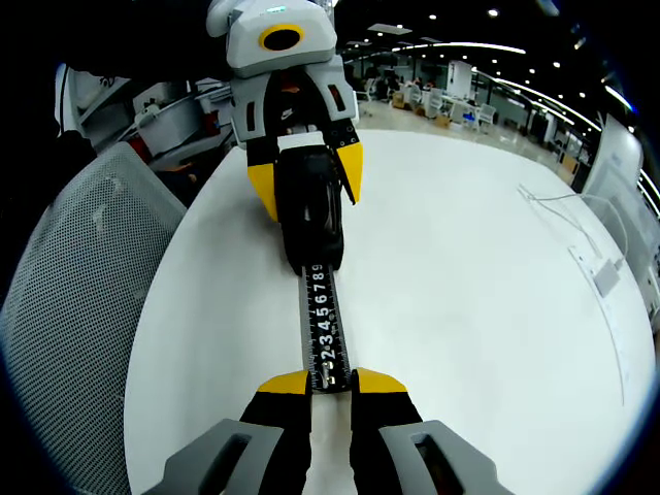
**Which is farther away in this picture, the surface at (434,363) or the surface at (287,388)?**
the surface at (434,363)

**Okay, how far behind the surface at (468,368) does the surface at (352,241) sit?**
~8.2 cm

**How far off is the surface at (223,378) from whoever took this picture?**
~12.2 cm

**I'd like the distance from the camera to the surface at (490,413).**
~9.3 cm

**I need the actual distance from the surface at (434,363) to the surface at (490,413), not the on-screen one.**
~6.2 cm

